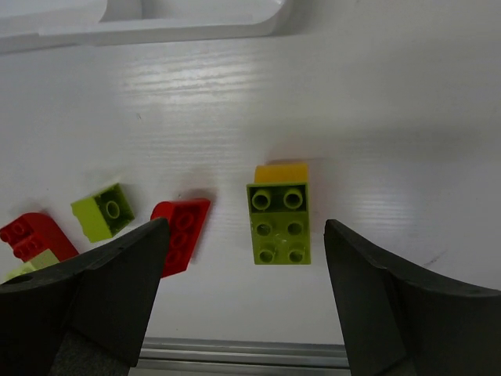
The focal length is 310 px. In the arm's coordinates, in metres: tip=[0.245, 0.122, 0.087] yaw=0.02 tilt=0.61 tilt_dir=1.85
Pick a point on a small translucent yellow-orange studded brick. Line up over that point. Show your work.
Small translucent yellow-orange studded brick: at (294, 172)
Going straight down, the gripper lands at: (249, 217)
Error right in the picture: about 0.020 m
Error up in the picture: about 0.018 m
Picture right, in the arm's axes = (cos(yaw), sin(yaw)) = (cos(0.02), sin(0.02)) = (1.000, 0.020)
Picture up, in the arm's axes = (-sin(yaw), cos(yaw)) = (-0.020, 1.000)
Move = error right * picture right + error up * picture up = 0.020 * (1.000, 0.020) + 0.018 * (-0.020, 1.000) = (0.020, 0.018) m
Goal = tip + move = (0.245, 0.122) + (0.020, 0.018) = (0.265, 0.140) m
Distance to move = sqrt(0.020^2 + 0.018^2) = 0.027 m
Lined up before moving (within 0.02 m)? 0.027 >= 0.02, so no
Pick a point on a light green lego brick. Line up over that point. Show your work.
Light green lego brick: at (103, 213)
Going straight down, the gripper lands at: (249, 217)
Error right in the picture: about -0.112 m
Error up in the picture: about -0.019 m
Picture right, in the arm's axes = (cos(yaw), sin(yaw)) = (cos(0.02), sin(0.02)) = (1.000, 0.020)
Picture up, in the arm's axes = (-sin(yaw), cos(yaw)) = (-0.020, 1.000)
Move = error right * picture right + error up * picture up = -0.112 * (1.000, 0.020) + (-0.019) * (-0.020, 1.000) = (-0.112, -0.021) m
Goal = tip + move = (0.245, 0.122) + (-0.112, -0.021) = (0.133, 0.101) m
Distance to move = sqrt((-0.112)^2 + (-0.021)^2) = 0.114 m
Lined up before moving (within 0.02 m)? 0.114 >= 0.02, so no
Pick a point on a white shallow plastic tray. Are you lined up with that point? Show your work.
White shallow plastic tray: at (32, 23)
Going straight down, the gripper lands at: (249, 217)
Error right in the picture: about -0.154 m
Error up in the picture: about 0.106 m
Picture right, in the arm's axes = (cos(yaw), sin(yaw)) = (cos(0.02), sin(0.02)) = (1.000, 0.020)
Picture up, in the arm's axes = (-sin(yaw), cos(yaw)) = (-0.020, 1.000)
Move = error right * picture right + error up * picture up = -0.154 * (1.000, 0.020) + 0.106 * (-0.020, 1.000) = (-0.156, 0.103) m
Goal = tip + move = (0.245, 0.122) + (-0.156, 0.103) = (0.089, 0.225) m
Distance to move = sqrt((-0.156)^2 + 0.103^2) = 0.187 m
Lined up (within 0.02 m)? 0.187 >= 0.02, so no
